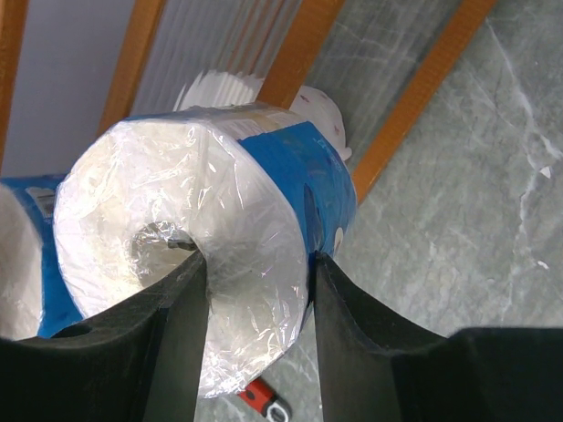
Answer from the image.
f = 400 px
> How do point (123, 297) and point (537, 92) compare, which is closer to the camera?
Point (123, 297).
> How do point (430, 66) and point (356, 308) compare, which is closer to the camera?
Point (356, 308).
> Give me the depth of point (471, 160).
0.330m.
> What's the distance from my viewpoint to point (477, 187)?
0.331m.
